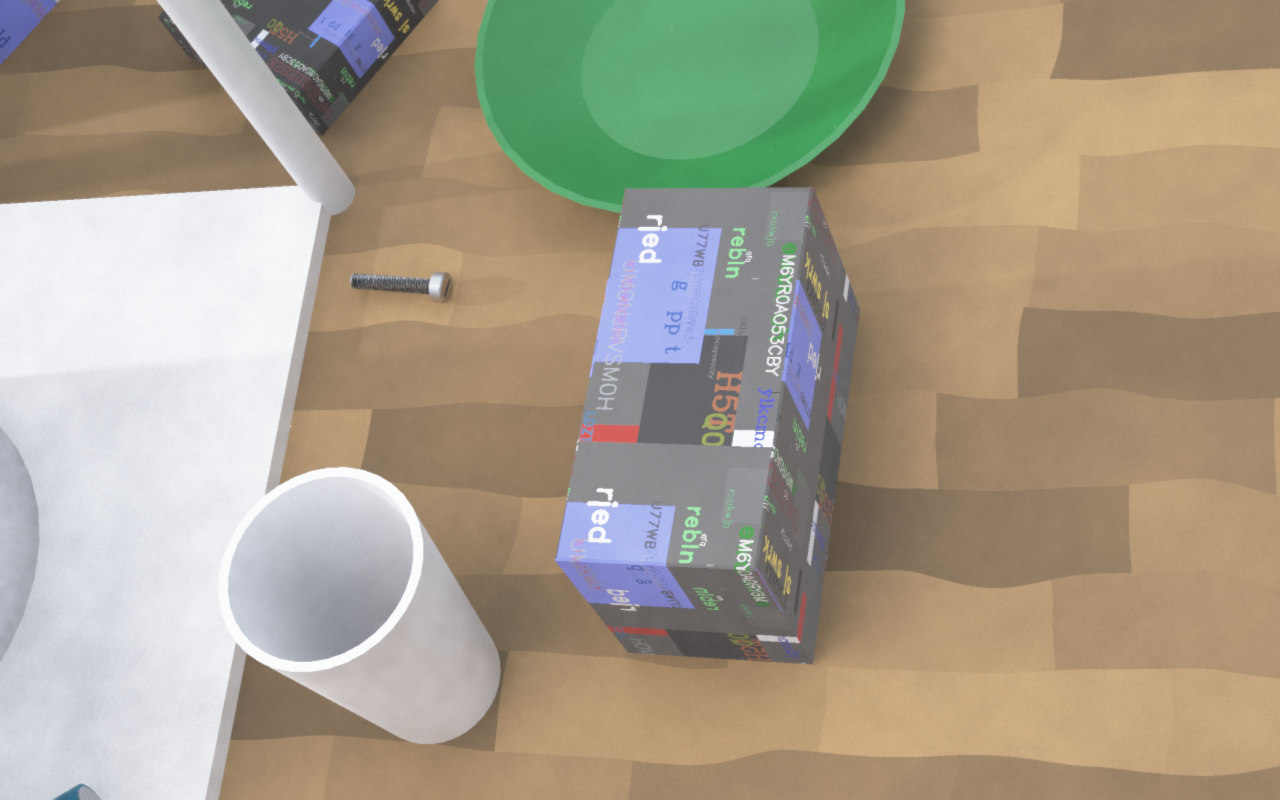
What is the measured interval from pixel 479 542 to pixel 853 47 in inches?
8.86

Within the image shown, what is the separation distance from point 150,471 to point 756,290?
10.02 inches

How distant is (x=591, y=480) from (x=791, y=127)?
19.1cm

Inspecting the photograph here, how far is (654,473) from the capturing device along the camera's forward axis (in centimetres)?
65.3

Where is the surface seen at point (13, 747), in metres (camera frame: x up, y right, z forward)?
(-0.121, -0.219, 0.757)

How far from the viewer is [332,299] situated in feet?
2.683

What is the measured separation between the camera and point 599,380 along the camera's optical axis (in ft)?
2.207

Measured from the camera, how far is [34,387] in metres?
0.826

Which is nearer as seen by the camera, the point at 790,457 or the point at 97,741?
the point at 790,457

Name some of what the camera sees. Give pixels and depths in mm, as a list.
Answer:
- bolt (407, 284): 802 mm
- cup (343, 590): 709 mm

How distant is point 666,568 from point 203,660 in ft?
0.650

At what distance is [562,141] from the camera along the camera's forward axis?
806 mm

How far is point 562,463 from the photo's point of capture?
0.758 meters

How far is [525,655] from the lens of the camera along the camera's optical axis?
0.729m

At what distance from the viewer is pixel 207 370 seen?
80.7cm

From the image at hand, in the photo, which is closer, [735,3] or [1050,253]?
[1050,253]

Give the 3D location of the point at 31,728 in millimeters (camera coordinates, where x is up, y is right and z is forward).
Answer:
(-115, -213, 758)

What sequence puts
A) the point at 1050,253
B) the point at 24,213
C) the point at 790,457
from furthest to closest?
1. the point at 24,213
2. the point at 1050,253
3. the point at 790,457
